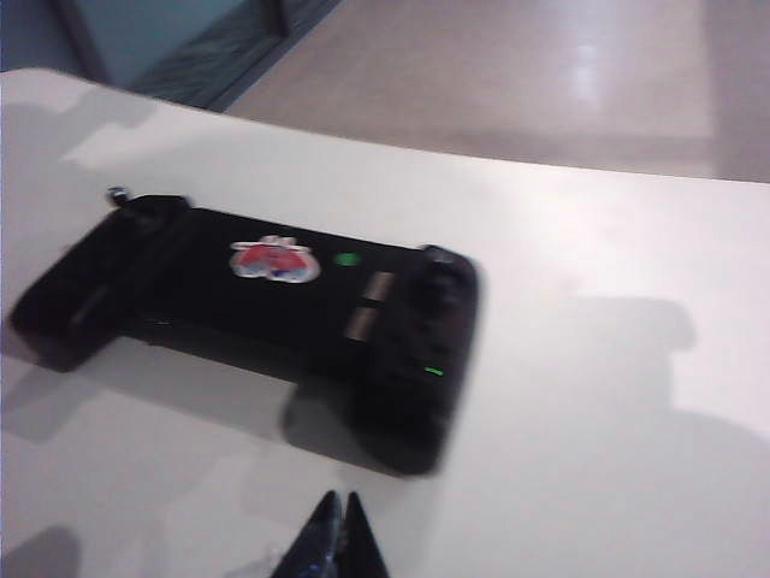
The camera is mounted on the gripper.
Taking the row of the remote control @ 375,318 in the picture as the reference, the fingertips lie below it.
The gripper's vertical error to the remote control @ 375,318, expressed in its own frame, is 59 millimeters down.
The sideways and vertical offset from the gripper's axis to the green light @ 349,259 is 17 millimeters left and 54 millimeters down.
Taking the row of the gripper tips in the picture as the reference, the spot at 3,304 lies above it.
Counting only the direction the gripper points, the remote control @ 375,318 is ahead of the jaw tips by 141 millimeters.
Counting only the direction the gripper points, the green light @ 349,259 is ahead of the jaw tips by 187 millimeters.
